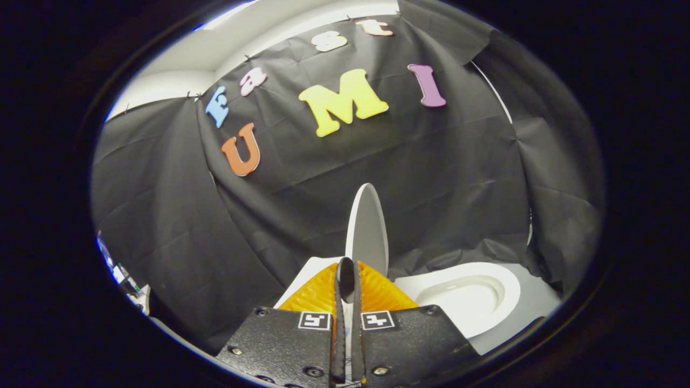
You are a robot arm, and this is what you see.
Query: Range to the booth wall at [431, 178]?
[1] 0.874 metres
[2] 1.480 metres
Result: [1]
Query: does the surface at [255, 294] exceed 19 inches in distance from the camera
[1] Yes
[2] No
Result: [1]
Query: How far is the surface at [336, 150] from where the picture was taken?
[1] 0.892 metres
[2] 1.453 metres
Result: [1]
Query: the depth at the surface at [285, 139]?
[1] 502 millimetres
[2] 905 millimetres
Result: [2]
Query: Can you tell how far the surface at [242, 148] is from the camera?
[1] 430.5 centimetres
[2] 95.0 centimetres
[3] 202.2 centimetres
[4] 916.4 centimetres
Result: [2]
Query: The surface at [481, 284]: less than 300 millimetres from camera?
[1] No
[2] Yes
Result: [1]
